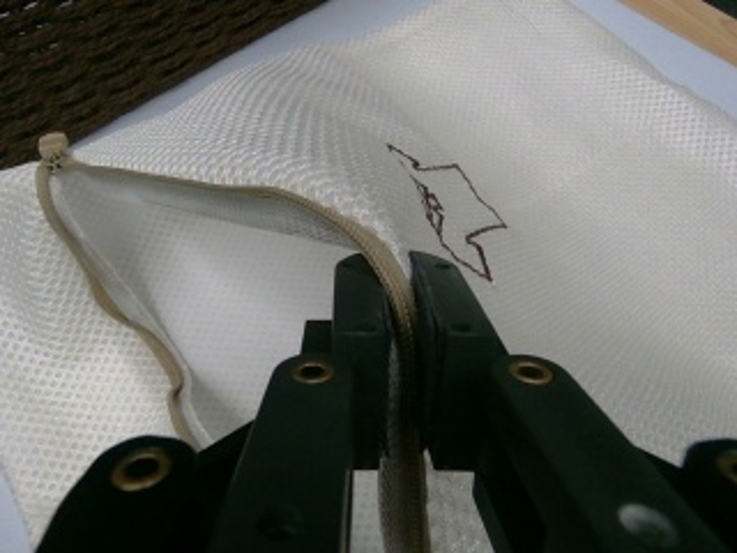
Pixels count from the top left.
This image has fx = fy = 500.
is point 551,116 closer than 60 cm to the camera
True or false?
True.
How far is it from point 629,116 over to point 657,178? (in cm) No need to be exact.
approx 4 cm
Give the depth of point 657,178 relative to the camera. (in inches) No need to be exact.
10 in, roughly.
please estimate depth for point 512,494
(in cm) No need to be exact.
Somewhere near 7 cm.
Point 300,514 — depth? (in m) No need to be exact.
Maybe 0.05 m.
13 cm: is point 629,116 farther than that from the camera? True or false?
True.
